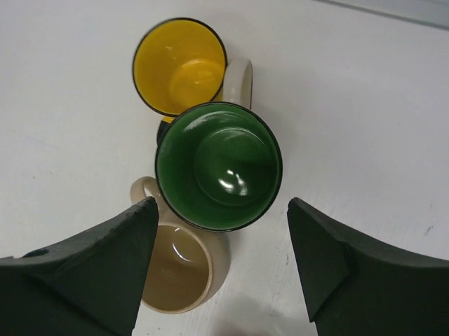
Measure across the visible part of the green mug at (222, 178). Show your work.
Actual size ~ 10.1 cm
Opposite edges: (198, 105), (239, 228)
Apparent size = sqrt((239 - 198)**2 + (228 - 105)**2) = 130 px
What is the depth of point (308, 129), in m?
0.305
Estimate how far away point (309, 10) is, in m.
0.303
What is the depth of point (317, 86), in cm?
30.3
